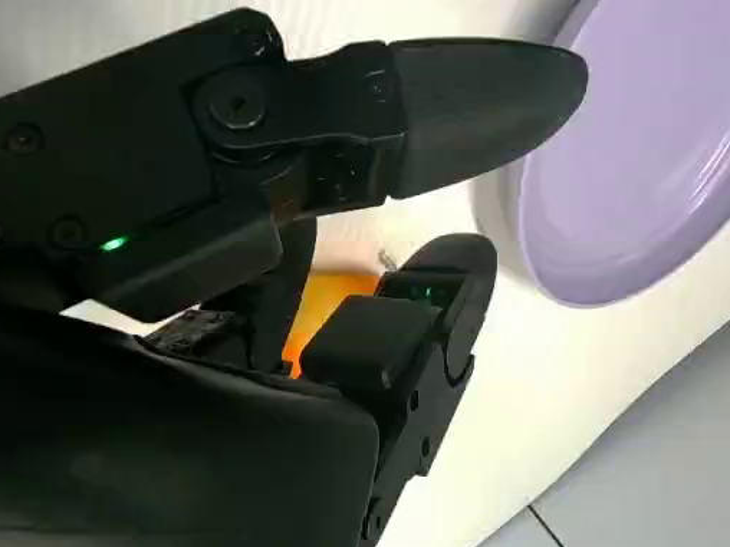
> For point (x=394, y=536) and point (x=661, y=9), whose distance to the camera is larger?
Point (x=394, y=536)
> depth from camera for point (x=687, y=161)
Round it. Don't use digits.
Twenty-nine centimetres
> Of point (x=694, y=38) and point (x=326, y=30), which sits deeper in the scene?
Point (x=694, y=38)
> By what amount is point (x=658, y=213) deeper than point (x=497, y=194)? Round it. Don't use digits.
Five centimetres
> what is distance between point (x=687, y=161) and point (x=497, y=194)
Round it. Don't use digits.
Twelve centimetres
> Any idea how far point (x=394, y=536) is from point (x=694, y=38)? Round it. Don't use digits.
Thirty-six centimetres
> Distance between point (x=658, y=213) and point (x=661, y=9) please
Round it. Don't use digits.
Eleven centimetres
